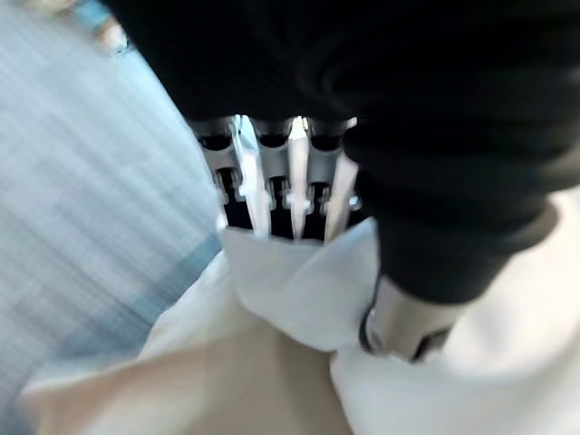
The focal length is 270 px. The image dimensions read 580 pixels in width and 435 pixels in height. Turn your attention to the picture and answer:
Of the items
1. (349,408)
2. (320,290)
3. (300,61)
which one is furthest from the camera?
(349,408)

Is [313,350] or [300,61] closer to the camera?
[300,61]

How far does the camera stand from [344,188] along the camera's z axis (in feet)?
0.510

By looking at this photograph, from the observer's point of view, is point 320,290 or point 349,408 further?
point 349,408

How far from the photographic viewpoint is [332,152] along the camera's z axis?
0.133 metres

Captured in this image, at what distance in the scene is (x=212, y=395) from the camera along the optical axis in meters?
0.204

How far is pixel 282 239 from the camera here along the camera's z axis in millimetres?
169

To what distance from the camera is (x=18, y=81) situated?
878 millimetres

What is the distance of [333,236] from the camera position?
181mm

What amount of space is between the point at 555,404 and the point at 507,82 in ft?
0.551

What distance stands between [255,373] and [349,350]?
0.081m

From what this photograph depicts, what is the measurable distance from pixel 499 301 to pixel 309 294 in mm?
98

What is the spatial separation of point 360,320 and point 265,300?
0.055m

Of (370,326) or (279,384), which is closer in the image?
(370,326)

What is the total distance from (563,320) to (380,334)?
11.8 cm

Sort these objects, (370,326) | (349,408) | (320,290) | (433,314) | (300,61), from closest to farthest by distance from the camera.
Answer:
(300,61) → (433,314) → (370,326) → (320,290) → (349,408)

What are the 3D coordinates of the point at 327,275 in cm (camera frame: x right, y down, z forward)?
(1.5, 2.6, 14.1)

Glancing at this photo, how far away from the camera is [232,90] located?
3.05 inches

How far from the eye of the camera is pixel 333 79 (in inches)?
2.41

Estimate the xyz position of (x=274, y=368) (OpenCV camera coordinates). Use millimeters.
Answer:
(-18, 110, 211)

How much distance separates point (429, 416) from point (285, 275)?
115 millimetres

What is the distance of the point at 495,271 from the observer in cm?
7.5

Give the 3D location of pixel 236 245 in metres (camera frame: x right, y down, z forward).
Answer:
(-0.035, 0.011, 0.157)
